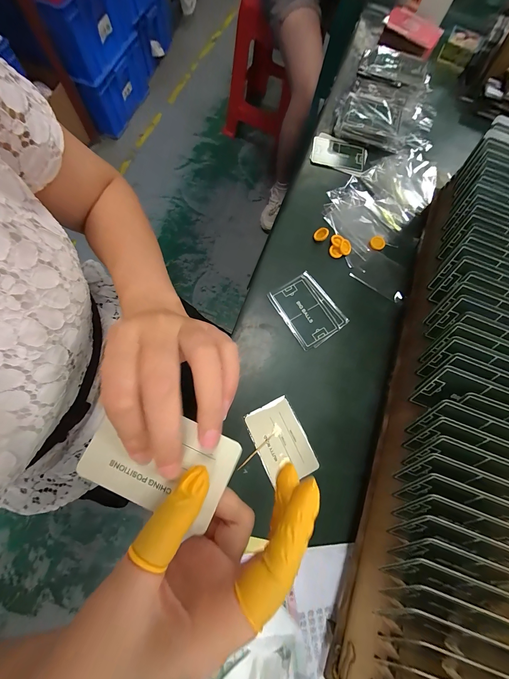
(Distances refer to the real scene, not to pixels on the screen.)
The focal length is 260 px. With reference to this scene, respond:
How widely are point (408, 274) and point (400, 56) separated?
36.6 centimetres

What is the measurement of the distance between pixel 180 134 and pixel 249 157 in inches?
17.81

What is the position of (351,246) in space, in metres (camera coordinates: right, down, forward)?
(0.136, -0.130, 0.361)

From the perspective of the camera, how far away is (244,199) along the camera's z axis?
4.349ft

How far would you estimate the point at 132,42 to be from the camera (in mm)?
1187

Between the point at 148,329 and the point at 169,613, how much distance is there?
137 millimetres

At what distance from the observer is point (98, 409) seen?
12.67 inches

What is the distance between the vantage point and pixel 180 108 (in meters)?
1.52

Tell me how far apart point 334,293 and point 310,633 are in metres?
0.36

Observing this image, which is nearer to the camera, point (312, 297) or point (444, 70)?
point (312, 297)

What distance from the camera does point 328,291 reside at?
13.41 inches

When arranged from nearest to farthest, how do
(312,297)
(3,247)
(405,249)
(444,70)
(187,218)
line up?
1. (3,247)
2. (312,297)
3. (405,249)
4. (444,70)
5. (187,218)

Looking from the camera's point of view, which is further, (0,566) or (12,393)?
(0,566)

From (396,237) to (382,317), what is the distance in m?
0.13

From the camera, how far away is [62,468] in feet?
1.03

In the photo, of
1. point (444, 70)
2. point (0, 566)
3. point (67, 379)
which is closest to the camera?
point (67, 379)

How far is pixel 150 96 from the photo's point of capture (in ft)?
4.97

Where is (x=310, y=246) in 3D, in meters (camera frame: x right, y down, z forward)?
(0.079, -0.131, 0.362)

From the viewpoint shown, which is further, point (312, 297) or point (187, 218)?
point (187, 218)

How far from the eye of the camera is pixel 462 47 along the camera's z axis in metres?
0.47

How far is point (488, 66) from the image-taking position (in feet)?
1.50

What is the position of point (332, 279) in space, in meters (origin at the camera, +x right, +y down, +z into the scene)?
(0.106, -0.080, 0.347)

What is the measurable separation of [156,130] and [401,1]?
1433mm
